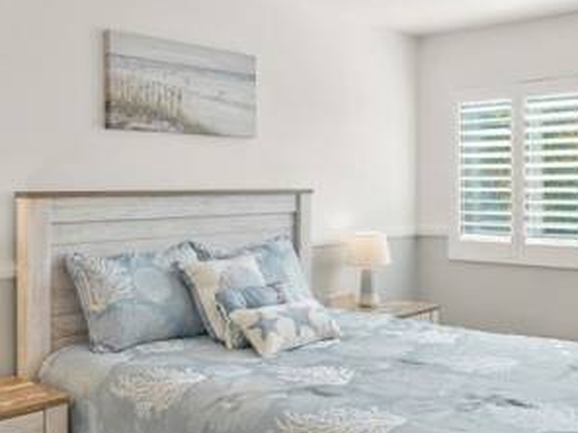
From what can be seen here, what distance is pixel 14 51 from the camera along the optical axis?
3.07 metres

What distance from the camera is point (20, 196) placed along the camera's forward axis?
121 inches

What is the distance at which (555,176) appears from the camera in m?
4.62

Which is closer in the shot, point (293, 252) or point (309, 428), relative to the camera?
point (309, 428)

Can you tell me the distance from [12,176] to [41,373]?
31.5 inches

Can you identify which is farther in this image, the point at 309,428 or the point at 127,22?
the point at 127,22

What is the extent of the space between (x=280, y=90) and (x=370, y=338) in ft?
5.41

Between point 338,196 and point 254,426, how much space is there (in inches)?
102

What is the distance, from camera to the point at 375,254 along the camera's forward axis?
441cm

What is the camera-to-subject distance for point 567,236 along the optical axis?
461 centimetres

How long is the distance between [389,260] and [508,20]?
1.70m

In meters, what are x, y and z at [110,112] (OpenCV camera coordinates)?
(-0.80, -0.47, 3.39)

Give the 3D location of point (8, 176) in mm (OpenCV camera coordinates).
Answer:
(-1140, -166, 3072)

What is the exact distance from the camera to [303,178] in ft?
14.6

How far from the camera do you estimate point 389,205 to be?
5091mm

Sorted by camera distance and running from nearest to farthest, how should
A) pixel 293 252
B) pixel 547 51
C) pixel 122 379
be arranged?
pixel 122 379, pixel 293 252, pixel 547 51

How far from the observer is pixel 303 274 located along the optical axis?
411cm

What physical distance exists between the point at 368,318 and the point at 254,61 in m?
1.50

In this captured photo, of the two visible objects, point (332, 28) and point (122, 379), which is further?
point (332, 28)

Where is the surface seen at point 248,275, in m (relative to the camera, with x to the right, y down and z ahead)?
(-0.18, 0.26, 3.34)

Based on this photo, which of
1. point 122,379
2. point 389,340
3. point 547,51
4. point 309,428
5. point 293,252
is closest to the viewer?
point 309,428

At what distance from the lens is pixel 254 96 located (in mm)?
4078

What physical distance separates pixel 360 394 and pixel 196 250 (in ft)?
4.36
